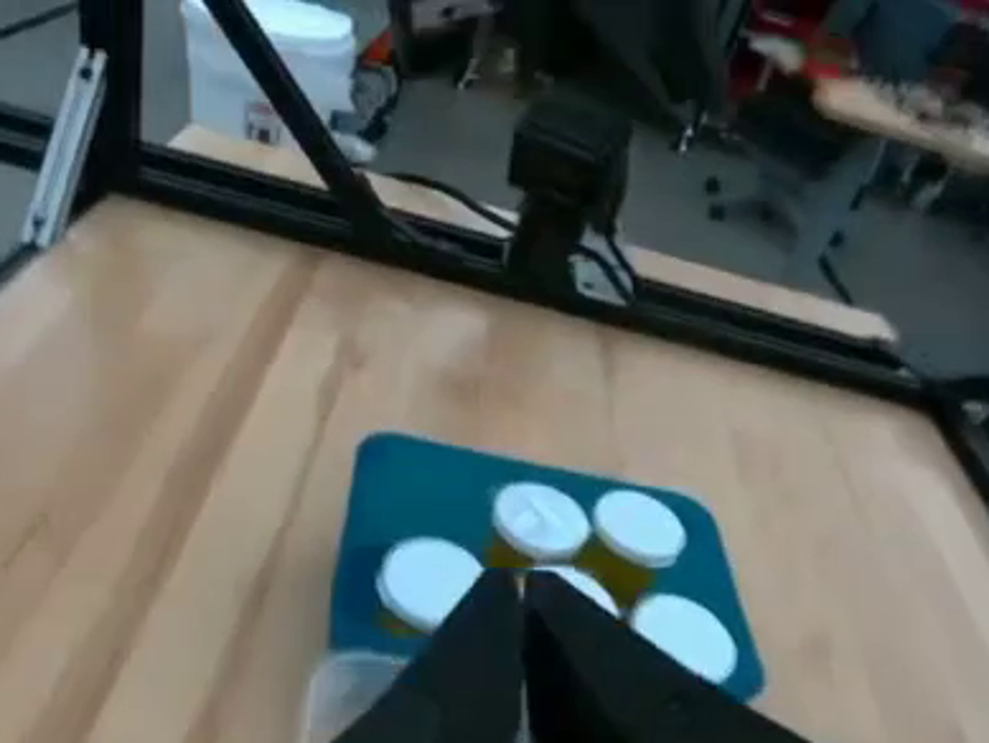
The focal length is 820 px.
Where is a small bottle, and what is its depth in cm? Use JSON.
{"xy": [639, 543], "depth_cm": 38.7}
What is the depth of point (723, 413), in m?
0.631
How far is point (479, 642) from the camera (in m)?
0.082
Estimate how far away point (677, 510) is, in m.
0.416
